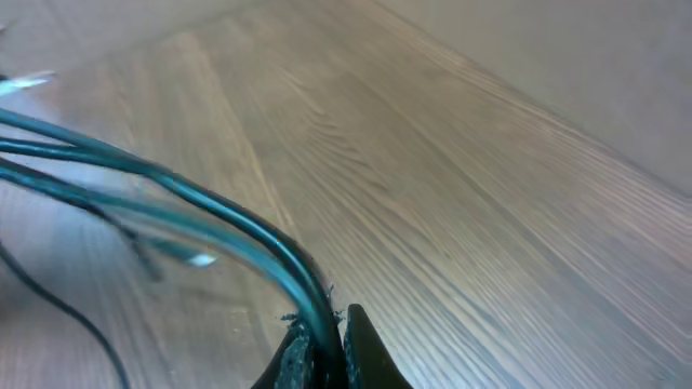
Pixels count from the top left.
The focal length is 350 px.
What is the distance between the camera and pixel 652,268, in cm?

32.4

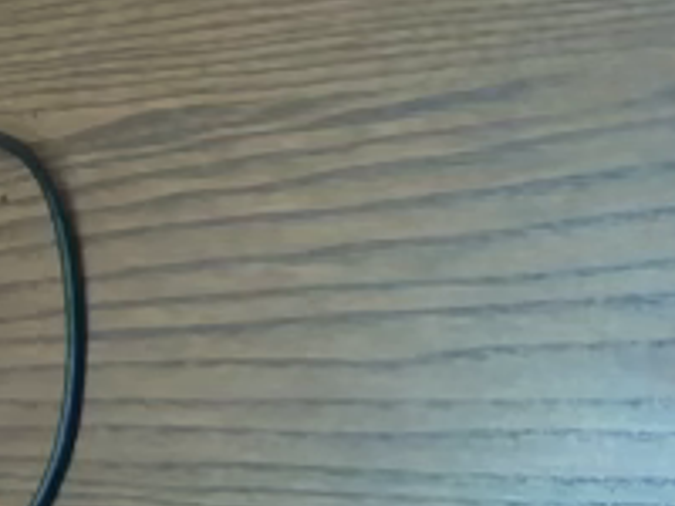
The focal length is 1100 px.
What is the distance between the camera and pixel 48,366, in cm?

31.3

